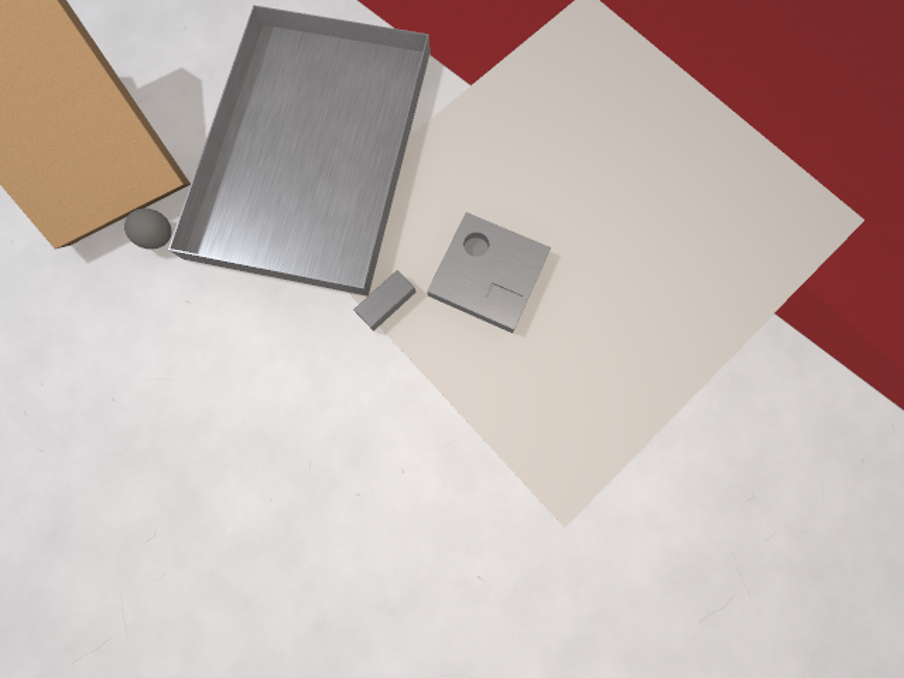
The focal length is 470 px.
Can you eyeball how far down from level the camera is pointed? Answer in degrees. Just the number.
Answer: 78
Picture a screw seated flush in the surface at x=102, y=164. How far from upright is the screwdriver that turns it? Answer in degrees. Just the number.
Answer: 34
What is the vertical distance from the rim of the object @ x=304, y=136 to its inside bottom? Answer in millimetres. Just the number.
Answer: 24
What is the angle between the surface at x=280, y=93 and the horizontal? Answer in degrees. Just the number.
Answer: 0
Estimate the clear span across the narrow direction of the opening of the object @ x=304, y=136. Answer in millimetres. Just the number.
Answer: 194
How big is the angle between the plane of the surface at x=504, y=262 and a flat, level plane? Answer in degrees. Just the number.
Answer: 0
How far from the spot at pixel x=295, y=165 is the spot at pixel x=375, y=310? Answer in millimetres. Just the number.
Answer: 188
